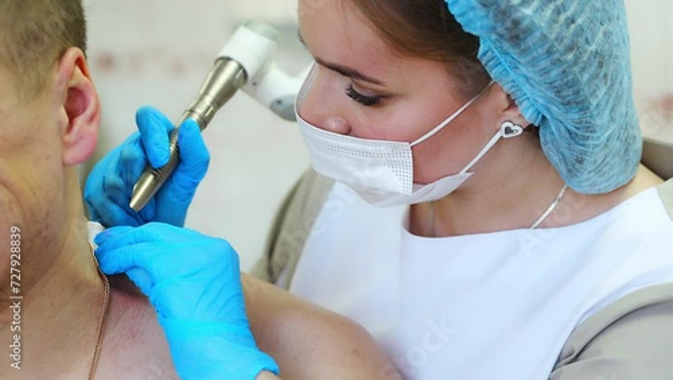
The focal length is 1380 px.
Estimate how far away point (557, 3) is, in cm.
99.1
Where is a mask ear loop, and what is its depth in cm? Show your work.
Location: (450, 117)
Edges: (412, 146), (493, 81)
Apparent span = sqrt((493 - 412)^2 + (146 - 81)^2) = 104 px
True span: about 7.9 cm
Distance = focal length * true span / apparent span = 1380 * 7.9 / 104 = 104.8 cm
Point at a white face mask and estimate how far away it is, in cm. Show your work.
Location: (381, 162)
Edges: (308, 151), (470, 175)
Apparent span = sqrt((470 - 308)^2 + (175 - 151)^2) = 164 px
True span: about 12.8 cm
Distance = focal length * true span / apparent span = 1380 * 12.8 / 164 = 107.7 cm
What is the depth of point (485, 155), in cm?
107.8
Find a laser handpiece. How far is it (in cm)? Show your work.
Location: (216, 95)
Edges: (131, 206), (268, 26)
Apparent span = sqrt((268 - 131)^2 + (206 - 26)^2) = 226 px
True span: about 19.6 cm
Distance = focal length * true span / apparent span = 1380 * 19.6 / 226 = 119.7 cm
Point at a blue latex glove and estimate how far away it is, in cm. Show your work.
Location: (133, 163)
Edges: (90, 218), (199, 132)
Apparent span = sqrt((199 - 90)^2 + (218 - 132)^2) = 139 px
True span: about 11.3 cm
Distance = focal length * true span / apparent span = 1380 * 11.3 / 139 = 112.2 cm
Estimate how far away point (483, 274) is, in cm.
111.6
